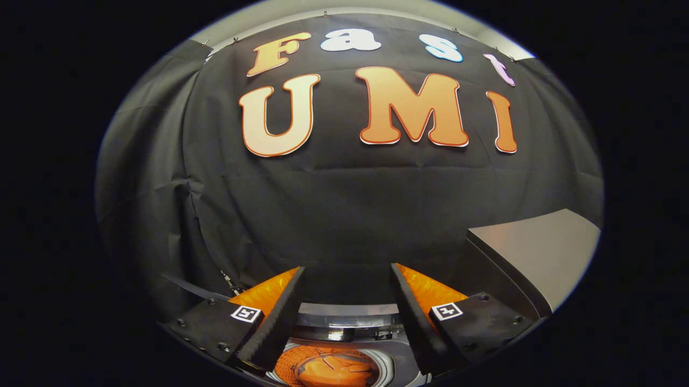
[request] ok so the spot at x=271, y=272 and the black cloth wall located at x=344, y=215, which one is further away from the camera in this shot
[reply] spot at x=271, y=272
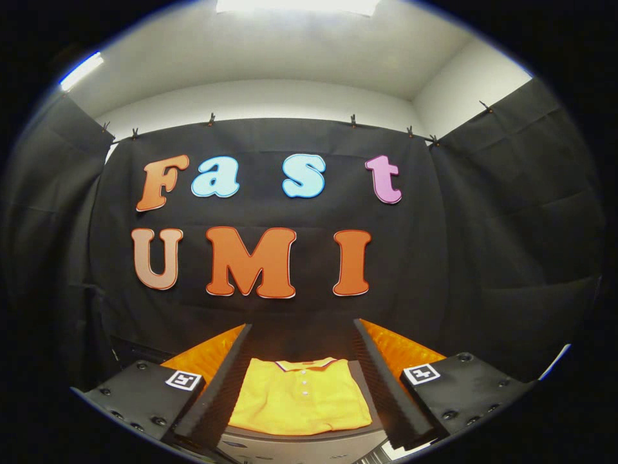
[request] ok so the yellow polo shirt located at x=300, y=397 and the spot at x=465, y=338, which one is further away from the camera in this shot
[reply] spot at x=465, y=338
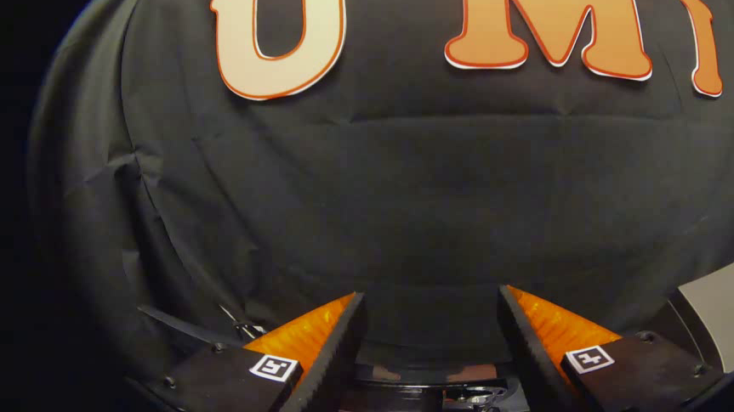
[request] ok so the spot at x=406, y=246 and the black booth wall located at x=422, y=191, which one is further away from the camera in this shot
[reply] spot at x=406, y=246
